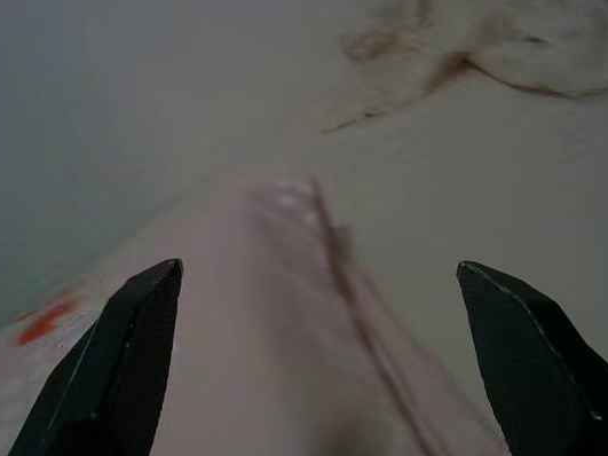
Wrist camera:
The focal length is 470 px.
- distance from camera to point x=120, y=413: 0.071 m.
- point x=5, y=352 depth: 0.301 m.
- point x=372, y=115 observed depth: 0.784 m.
- farther item, point x=347, y=330 vs point x=0, y=445: Point x=347, y=330.
- depth reading for point x=244, y=261: 0.323 m.
- point x=212, y=64 camera depth: 0.843 m.
- point x=5, y=352 → point x=0, y=445 length: 0.098 m.
